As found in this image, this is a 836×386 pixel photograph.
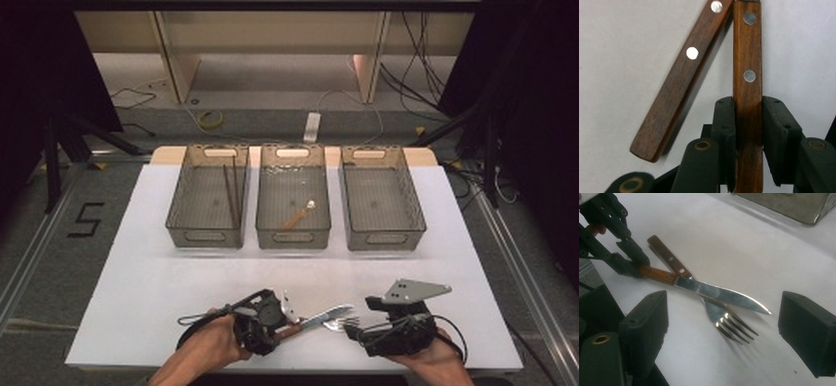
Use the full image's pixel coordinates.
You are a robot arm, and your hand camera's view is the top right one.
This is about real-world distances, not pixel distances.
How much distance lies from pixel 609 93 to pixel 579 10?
0.163 ft

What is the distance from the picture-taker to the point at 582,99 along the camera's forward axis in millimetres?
124

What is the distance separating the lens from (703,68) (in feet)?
0.375

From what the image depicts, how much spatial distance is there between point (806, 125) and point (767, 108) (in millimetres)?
40

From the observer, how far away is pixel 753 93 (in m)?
0.090

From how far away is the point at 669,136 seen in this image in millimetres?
111

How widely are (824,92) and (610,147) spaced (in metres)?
0.126

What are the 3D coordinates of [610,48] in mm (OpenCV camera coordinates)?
(-55, -27, 121)

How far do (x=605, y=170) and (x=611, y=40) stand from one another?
0.075 meters

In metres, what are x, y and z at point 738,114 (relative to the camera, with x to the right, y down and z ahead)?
(0.015, 0.008, 0.091)

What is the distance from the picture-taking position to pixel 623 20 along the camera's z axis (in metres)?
0.120

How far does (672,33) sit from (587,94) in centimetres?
6.0

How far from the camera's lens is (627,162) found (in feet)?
0.396

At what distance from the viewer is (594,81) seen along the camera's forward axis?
0.403 feet

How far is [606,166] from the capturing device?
0.122m

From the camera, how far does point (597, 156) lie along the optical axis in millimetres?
123

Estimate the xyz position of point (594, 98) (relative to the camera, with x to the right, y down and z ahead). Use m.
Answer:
(-0.064, 0.001, 0.123)

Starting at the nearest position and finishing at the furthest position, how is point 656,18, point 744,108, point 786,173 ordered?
point 786,173 < point 744,108 < point 656,18

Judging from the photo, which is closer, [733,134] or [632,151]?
[733,134]

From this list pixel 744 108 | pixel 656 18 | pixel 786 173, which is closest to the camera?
pixel 786 173

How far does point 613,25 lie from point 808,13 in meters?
0.110

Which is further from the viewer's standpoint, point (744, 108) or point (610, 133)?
point (610, 133)
